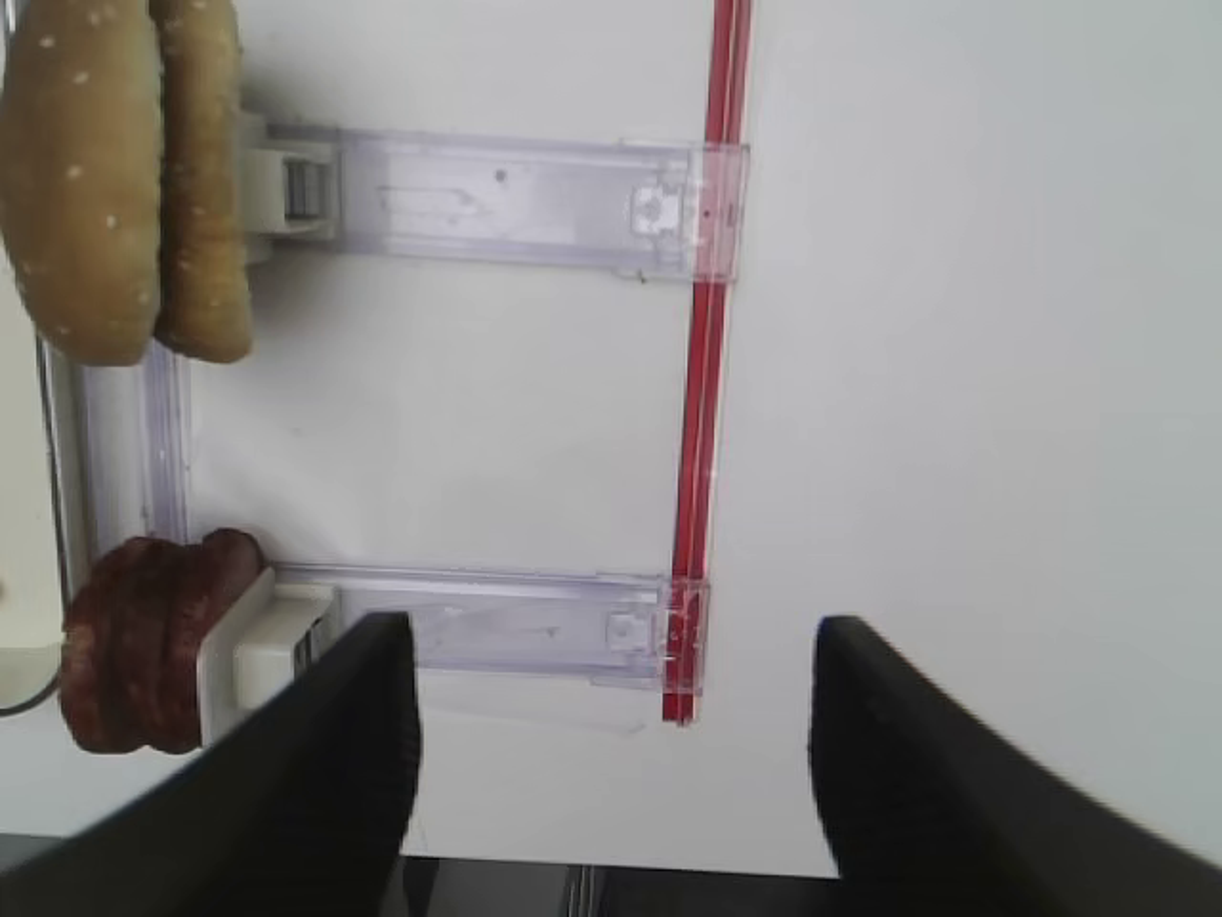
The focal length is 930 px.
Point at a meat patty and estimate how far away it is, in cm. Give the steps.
Position in the image: (100, 721)
Edge pixels: (97, 751), (113, 551)
Apparent span = sqrt((113 - 97)^2 + (751 - 551)^2) = 201 px
Physical span: about 5.2 cm
Depth = focal length * physical span / apparent span = 930 * 5.2 / 201 = 24.1 cm
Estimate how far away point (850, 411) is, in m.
0.285
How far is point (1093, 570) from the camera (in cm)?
29.8
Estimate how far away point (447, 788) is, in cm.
31.7
